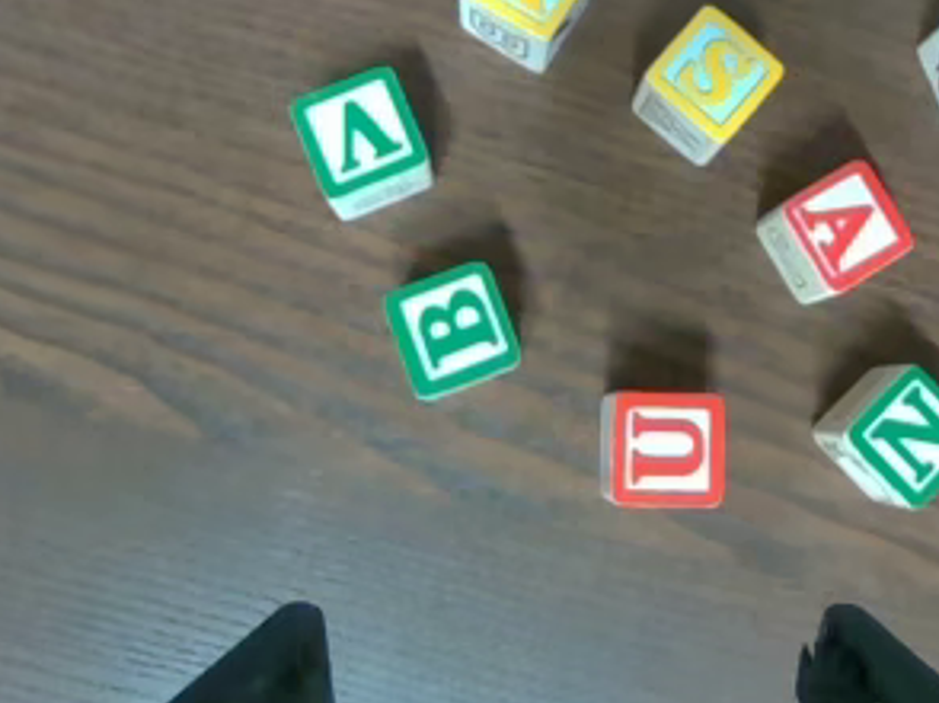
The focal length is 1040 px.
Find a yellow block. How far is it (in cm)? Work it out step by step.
Location: (720, 71)
Endpoints: (674, 39), (755, 107)
Span in pixels = √((755 - 674)² + (107 - 39)²) = 106 px
Physical span ≈ 3.0 cm
Depth = focal length · physical span / span in pixels = 1040 · 3.0 / 106 = 29.4 cm
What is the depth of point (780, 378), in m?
0.315
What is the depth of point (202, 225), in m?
0.307
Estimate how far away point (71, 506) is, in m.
0.295
